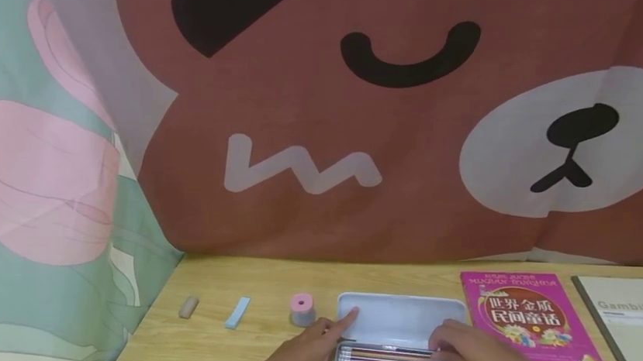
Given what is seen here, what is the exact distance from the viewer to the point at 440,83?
21.81 inches

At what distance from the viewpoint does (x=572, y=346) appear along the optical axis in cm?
56.8

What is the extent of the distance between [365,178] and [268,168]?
0.174 metres

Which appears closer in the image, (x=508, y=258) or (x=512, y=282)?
(x=512, y=282)

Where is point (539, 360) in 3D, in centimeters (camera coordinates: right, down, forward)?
(32.9, 30.4, 54.4)

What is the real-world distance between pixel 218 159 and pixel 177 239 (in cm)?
27.2

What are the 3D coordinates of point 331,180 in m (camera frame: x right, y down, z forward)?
(0.017, 0.000, 0.662)

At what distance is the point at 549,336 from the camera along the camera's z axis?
58.3 cm

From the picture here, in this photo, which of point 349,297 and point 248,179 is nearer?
point 349,297

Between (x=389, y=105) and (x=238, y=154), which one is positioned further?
(x=238, y=154)

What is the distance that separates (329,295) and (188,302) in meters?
0.283

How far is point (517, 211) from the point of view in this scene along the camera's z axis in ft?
2.181

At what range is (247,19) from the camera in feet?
1.716

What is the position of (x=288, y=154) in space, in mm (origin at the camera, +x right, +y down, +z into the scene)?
(-59, -49, 642)

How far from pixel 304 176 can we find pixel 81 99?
0.369 m

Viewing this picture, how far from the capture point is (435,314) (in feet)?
1.892

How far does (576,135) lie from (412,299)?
1.218ft

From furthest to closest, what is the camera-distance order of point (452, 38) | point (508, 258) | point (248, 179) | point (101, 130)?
1. point (508, 258)
2. point (248, 179)
3. point (101, 130)
4. point (452, 38)

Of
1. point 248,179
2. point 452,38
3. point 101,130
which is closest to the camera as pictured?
point 452,38

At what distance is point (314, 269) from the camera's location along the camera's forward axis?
77.1 centimetres

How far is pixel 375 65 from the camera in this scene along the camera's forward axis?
0.545 metres

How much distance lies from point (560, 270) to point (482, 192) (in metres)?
0.257

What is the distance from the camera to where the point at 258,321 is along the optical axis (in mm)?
660
